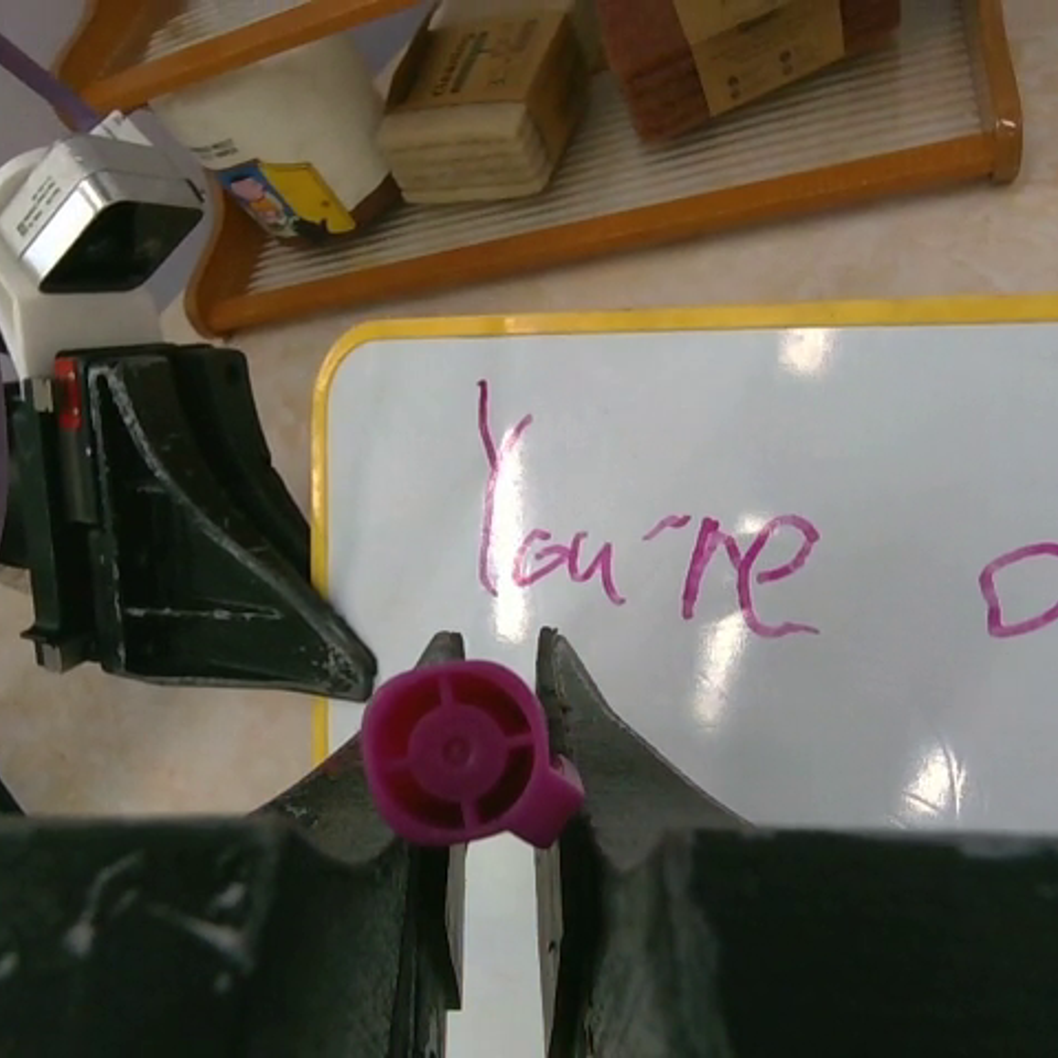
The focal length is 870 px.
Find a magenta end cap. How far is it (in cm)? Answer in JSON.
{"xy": [459, 765], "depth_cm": 7.7}
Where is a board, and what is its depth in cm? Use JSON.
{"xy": [891, 560], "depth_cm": 18.8}
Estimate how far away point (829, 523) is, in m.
0.194
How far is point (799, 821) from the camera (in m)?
0.203
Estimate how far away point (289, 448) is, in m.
0.517
